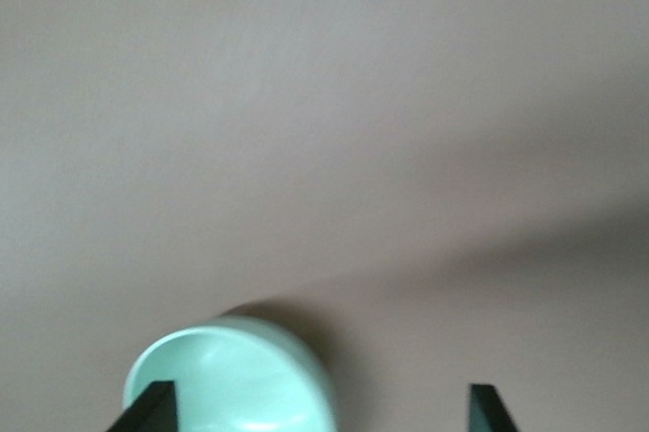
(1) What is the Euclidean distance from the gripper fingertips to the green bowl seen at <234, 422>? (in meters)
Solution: 0.22 m
